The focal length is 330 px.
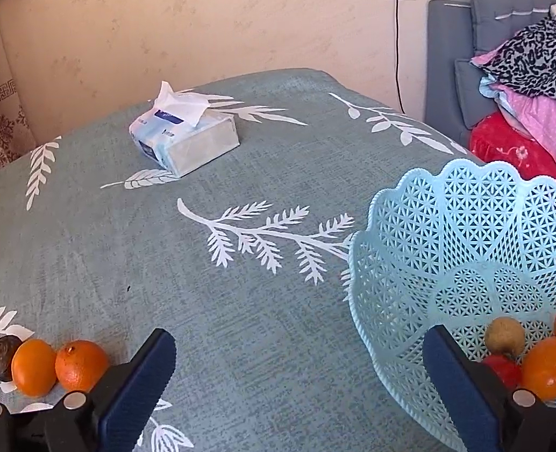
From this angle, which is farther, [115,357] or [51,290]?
[51,290]

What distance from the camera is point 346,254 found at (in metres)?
0.250

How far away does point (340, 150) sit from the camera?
36.1 centimetres

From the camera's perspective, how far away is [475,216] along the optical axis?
0.226 meters

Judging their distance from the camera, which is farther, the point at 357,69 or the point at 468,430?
the point at 357,69

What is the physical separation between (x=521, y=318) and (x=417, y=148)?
22.3 cm

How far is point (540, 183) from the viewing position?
7.78 inches

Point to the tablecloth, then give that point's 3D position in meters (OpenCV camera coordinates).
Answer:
[249, 314], at (-0.020, 0.060, 0.219)

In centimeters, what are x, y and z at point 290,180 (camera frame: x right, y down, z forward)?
(1.2, -4.6, 33.0)

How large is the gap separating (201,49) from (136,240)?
967mm

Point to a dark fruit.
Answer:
(2,357)

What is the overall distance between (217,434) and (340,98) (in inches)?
18.35

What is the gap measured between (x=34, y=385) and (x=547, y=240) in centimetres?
39.8

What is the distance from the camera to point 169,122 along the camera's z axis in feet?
1.193

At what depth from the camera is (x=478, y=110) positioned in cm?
121.7

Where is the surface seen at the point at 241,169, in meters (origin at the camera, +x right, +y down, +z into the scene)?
(-0.039, -0.061, 0.353)

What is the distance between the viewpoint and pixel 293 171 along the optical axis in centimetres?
34.0

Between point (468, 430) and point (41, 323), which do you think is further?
point (41, 323)

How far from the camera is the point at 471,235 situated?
0.739 feet
